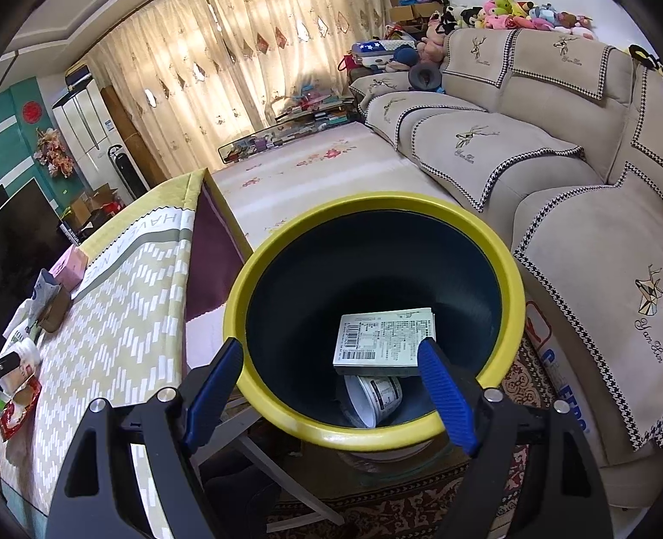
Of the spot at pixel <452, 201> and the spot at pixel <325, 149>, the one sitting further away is the spot at pixel <325, 149>.
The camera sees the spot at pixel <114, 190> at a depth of 1.75 m.
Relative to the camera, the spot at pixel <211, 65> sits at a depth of 1.83 m.
